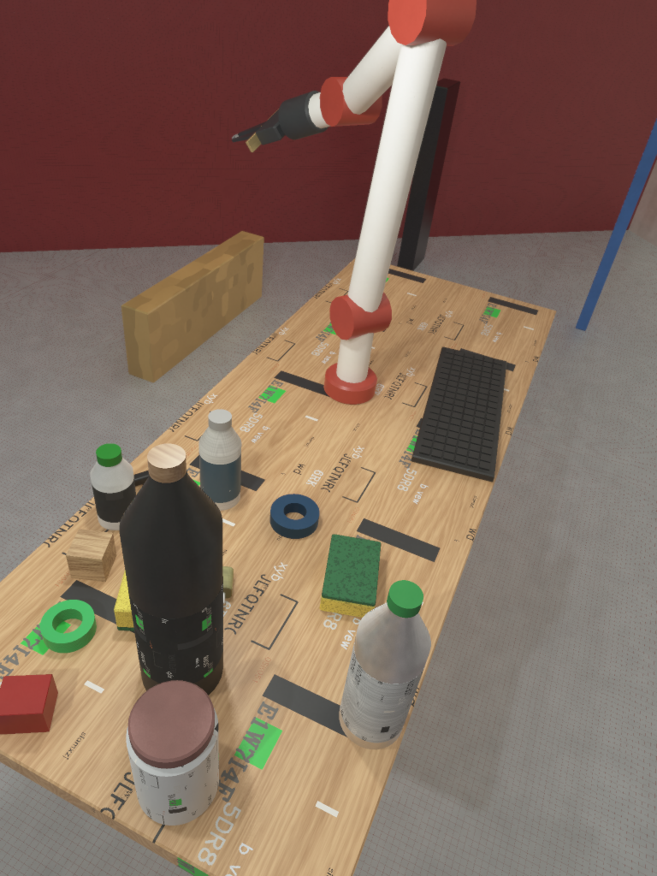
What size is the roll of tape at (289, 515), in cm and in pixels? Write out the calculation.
Actual size ~ 6.5 cm
Endpoints: (271, 514), (318, 518)
Size in pixels = sqrt((318 - 271)**2 + (518 - 514)**2) = 47 px
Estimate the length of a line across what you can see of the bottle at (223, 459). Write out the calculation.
Actual size ~ 5.4 cm
Endpoints: (199, 459), (240, 459)
Size in pixels = 240 - 199 = 41 px
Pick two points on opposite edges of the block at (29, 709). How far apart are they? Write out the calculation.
Actual size ~ 5.4 cm
Endpoints: (29, 675), (29, 732)
Size in pixels = 732 - 675 = 57 px
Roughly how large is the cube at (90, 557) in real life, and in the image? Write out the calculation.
Actual size ~ 5.8 cm
Endpoints: (88, 579), (94, 530)
Size in pixels = sqrt((94 - 88)**2 + (579 - 530)**2) = 49 px
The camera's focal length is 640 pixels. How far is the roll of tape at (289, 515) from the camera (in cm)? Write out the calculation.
Depth = focal length * actual size / size in pixels = 640 * 6.5 / 47 = 88.5 cm
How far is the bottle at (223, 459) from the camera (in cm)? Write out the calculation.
Depth = focal length * actual size / size in pixels = 640 * 5.4 / 41 = 84.3 cm
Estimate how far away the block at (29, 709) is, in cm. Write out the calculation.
Depth = focal length * actual size / size in pixels = 640 * 5.4 / 57 = 60.6 cm
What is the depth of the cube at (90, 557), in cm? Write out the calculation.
Depth = focal length * actual size / size in pixels = 640 * 5.8 / 49 = 75.8 cm
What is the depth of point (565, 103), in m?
3.215
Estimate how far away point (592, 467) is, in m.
2.063
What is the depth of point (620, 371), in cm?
255.0
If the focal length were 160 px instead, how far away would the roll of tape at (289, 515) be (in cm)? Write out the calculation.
Depth = focal length * actual size / size in pixels = 160 * 6.5 / 47 = 22.1 cm
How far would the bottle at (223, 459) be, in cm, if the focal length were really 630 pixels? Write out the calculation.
Depth = focal length * actual size / size in pixels = 630 * 5.4 / 41 = 83.0 cm
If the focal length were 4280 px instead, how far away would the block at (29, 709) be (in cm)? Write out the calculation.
Depth = focal length * actual size / size in pixels = 4280 * 5.4 / 57 = 405.5 cm
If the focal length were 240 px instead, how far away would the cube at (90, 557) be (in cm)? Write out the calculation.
Depth = focal length * actual size / size in pixels = 240 * 5.8 / 49 = 28.4 cm
